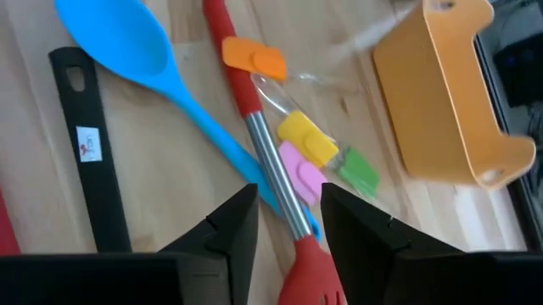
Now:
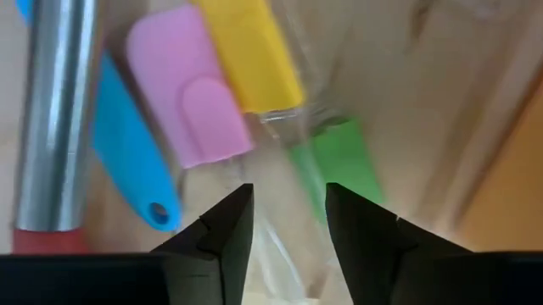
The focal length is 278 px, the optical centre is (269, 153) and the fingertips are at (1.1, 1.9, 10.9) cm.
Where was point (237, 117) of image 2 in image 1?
[317, 171]
